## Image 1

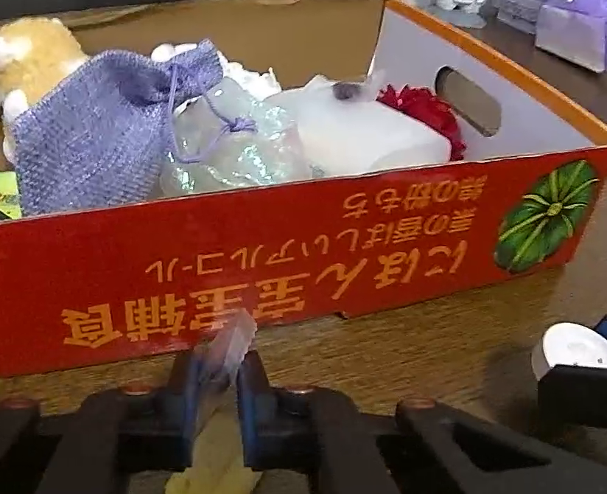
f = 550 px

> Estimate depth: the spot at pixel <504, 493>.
Looks like 6.6 cm.
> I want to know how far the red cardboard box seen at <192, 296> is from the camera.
The camera is 17.5 cm from the red cardboard box seen at <192, 296>.
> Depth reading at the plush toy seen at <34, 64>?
I'd say 24.5 cm.
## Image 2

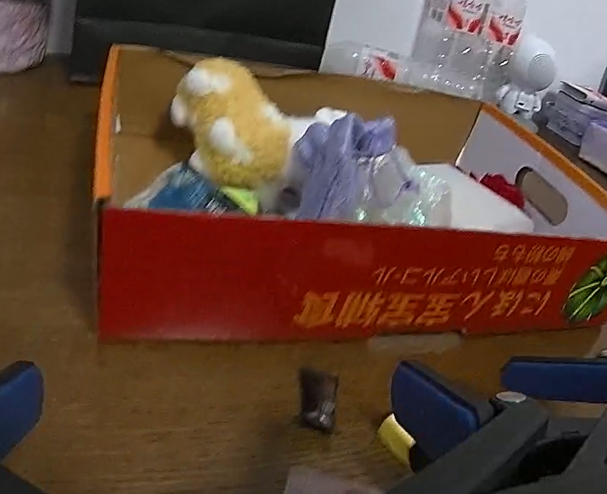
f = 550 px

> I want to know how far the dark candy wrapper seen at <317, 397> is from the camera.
Roughly 22.8 cm.
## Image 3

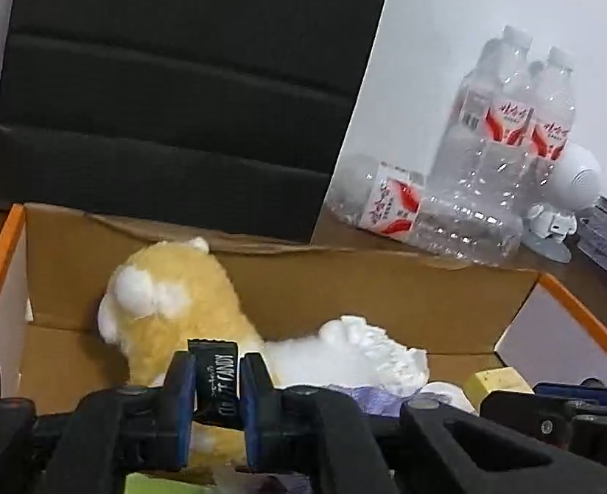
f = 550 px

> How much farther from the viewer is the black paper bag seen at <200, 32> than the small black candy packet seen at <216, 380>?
21.7 cm behind.
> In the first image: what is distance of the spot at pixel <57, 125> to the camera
Depth: 13.8 cm.
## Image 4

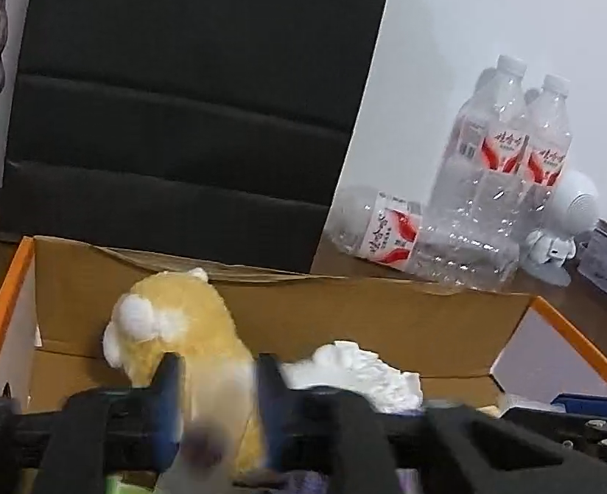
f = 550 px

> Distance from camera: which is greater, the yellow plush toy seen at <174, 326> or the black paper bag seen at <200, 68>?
That would be the black paper bag.
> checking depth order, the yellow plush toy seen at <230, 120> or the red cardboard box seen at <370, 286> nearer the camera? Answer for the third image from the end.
Closer: the red cardboard box
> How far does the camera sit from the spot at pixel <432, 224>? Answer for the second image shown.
It's roughly 30.0 cm from the lens.
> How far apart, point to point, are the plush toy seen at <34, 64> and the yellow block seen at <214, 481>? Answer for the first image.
Roughly 21.7 cm in a straight line.
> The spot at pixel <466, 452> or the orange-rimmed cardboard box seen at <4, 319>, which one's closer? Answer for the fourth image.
The spot at pixel <466, 452>.
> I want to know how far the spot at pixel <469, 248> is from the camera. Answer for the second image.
24.6 cm.
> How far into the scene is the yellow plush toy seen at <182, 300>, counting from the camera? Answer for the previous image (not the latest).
Roughly 21.0 cm.
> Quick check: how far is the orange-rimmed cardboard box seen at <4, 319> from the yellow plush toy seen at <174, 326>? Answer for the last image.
They're about 7.0 cm apart.
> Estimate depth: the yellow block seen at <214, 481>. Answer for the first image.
14.9 cm.
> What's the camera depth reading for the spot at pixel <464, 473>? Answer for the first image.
Estimated at 7.3 cm.
